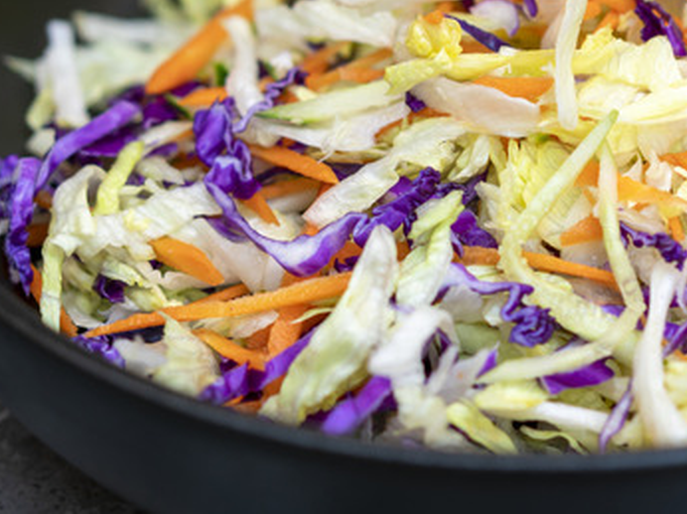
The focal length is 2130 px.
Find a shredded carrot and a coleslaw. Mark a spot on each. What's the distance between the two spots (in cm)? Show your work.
Shredded carrot: at (235, 306), depth ~ 39.8 cm
Coleslaw: at (600, 141), depth ~ 40.3 cm
Difference in the image plane ~ 7.5 cm
Depth difference = 40.3 - 39.8 = 0.5 cm
Straight-line distance = sqrt(difference in the image plane**2 + depth difference**2) = sqrt(7.5**2 + 0.5**2) = 7.5 cm
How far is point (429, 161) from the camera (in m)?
0.416
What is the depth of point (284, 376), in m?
0.387
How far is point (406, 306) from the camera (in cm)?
38.9
